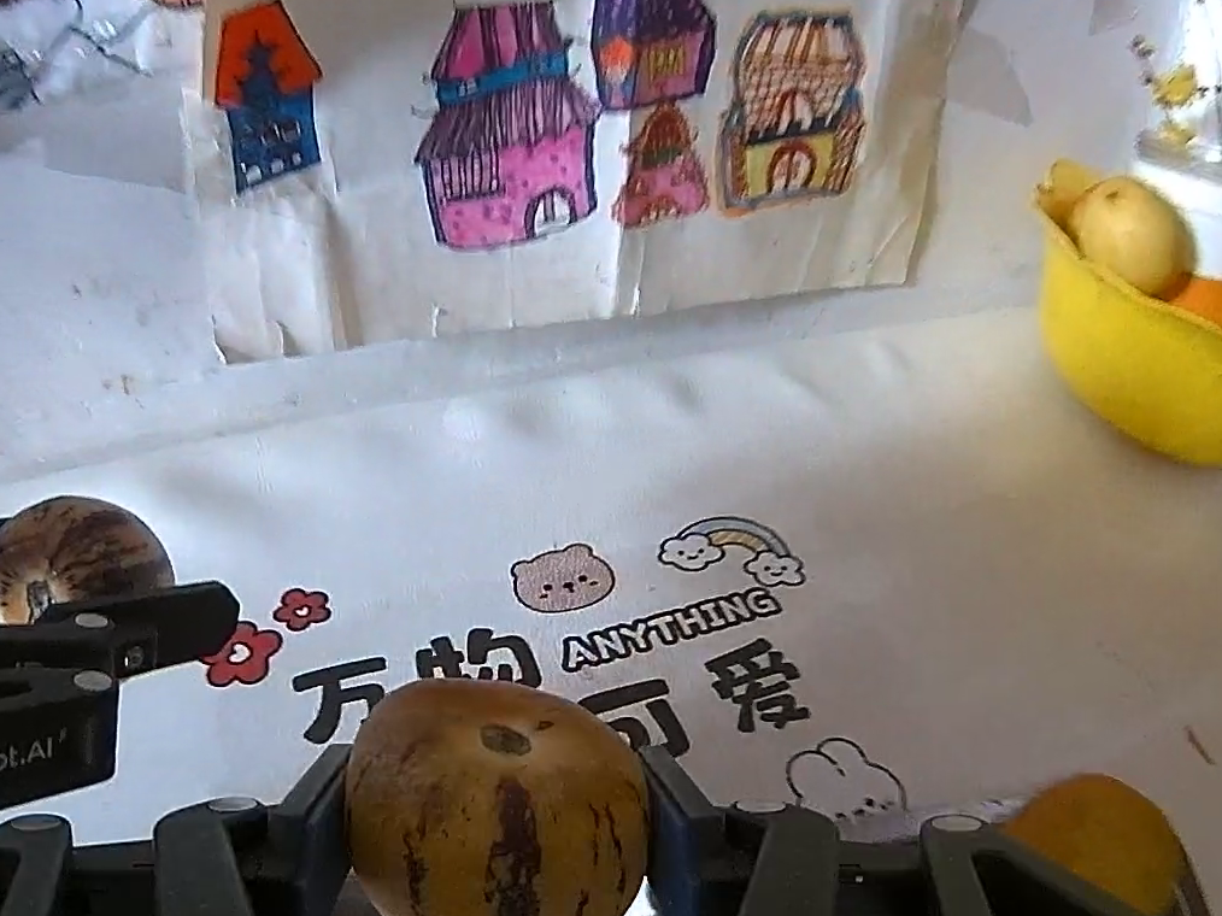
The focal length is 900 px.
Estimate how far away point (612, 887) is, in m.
0.112
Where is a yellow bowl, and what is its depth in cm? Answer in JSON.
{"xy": [1186, 387], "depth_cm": 33.5}
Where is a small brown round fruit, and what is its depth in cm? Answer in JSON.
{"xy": [62, 551], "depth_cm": 19.6}
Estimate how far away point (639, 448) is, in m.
0.403
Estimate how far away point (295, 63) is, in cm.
31.2
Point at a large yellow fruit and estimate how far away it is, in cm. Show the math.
Pixel: (497, 812)
Endpoints: (347, 828), (646, 828)
Span in pixels = 646 - 347 = 299 px
Real span ~ 4.0 cm
Depth = focal length * real span / span in pixels = 900 * 4.0 / 299 = 12.0 cm
